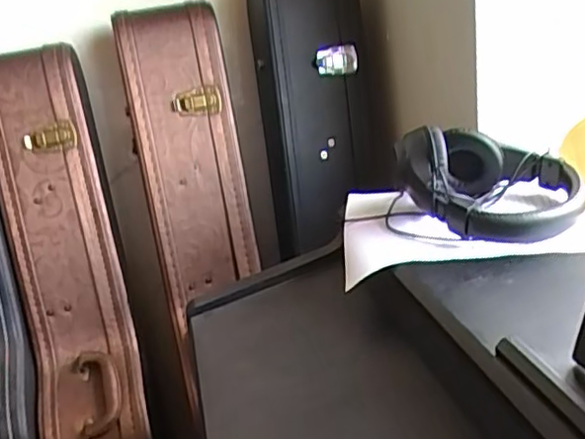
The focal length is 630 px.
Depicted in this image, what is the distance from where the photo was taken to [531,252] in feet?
1.963

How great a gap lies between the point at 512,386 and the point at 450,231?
23.4 cm

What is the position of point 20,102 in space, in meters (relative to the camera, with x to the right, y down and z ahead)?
(-0.437, -0.188, 1.023)

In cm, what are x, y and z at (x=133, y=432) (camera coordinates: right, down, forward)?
(-23.5, 31.5, 94.2)

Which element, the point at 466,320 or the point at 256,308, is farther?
the point at 256,308

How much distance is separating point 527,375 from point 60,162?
81.0 cm

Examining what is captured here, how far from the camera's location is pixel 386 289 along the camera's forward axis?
61.6 centimetres

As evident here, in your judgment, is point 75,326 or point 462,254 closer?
point 462,254

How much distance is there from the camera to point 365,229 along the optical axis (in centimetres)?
70.9

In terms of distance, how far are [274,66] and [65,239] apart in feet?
1.535

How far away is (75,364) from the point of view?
100.4 cm

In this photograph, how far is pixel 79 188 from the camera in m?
1.029

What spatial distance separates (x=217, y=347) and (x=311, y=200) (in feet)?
2.371

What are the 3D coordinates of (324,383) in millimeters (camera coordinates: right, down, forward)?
(28, 143, 555)

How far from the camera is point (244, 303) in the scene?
73.3cm

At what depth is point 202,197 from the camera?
107.2cm

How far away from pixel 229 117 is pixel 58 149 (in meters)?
0.282

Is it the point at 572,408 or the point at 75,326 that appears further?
the point at 75,326

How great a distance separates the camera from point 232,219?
1.107 m

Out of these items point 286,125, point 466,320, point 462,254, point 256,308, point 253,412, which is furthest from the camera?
point 286,125

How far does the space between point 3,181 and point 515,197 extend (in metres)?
0.756

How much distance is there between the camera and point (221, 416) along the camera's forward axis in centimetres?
54.7

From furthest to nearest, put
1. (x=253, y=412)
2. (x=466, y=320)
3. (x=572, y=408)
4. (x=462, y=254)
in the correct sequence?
(x=462, y=254) > (x=253, y=412) > (x=466, y=320) > (x=572, y=408)
